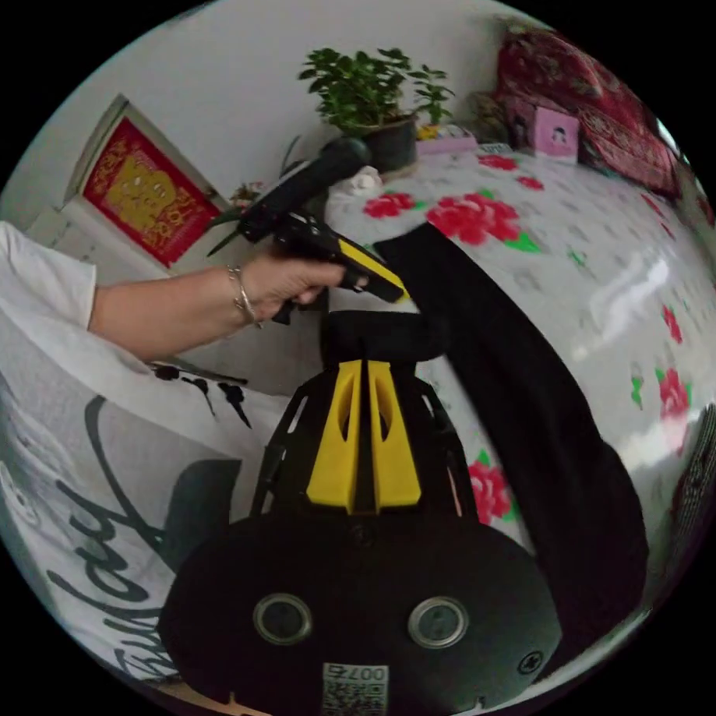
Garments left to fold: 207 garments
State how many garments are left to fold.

There are 207 garments left to fold.

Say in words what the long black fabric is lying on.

The long black fabric is lying on the table covered with a white, red-flowered cloth.

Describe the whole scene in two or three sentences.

A fisheye view looks past a black gripper with yellow jaws at a table covered with a white cloth printed with red flowers. A long piece of black fabric lies across the table, and a person in a white top with dark lettering holds another black and yellow device on the left. A potted green plant, a pink box and a red patterned bundle sit at the back, with a red and gold decoration on the left.

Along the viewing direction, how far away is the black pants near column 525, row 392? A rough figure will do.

23 cm from the camera.

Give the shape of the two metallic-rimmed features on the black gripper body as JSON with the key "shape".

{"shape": "round"}

